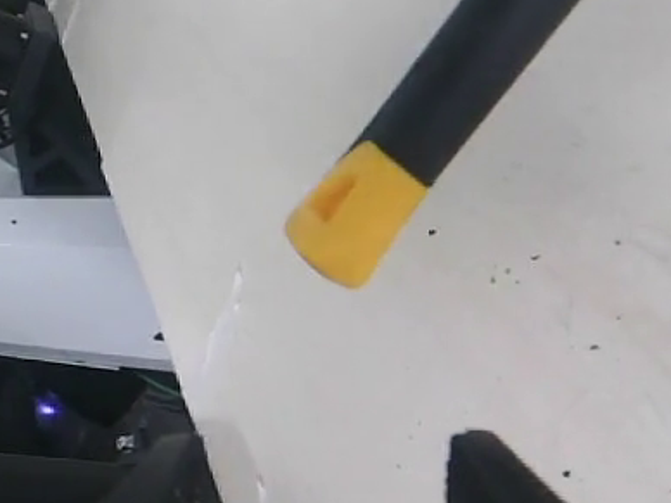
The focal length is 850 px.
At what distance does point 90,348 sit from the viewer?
1280 mm

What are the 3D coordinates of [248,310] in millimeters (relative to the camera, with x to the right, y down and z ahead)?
(-45, 30, 433)

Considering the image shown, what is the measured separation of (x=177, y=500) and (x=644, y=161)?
205 millimetres

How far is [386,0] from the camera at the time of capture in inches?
15.73

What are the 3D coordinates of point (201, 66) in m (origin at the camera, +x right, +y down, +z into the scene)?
(-0.088, -0.122, 0.562)

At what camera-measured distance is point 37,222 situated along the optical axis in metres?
1.189

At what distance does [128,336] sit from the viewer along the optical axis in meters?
1.283

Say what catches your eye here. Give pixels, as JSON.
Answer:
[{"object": "hammer", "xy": [495, 42]}]

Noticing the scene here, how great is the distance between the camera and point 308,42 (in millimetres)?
450

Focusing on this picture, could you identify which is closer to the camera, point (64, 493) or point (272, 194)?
point (64, 493)

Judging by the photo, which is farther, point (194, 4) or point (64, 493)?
point (194, 4)

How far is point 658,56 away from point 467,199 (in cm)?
8.3

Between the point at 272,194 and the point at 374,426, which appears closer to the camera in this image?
the point at 374,426

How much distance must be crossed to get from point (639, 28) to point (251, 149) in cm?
24.5

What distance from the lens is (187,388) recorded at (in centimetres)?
46.7

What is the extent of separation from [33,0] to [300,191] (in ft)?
2.701

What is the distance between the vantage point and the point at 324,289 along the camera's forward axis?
38.2 cm

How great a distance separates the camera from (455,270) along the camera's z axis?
1.031ft
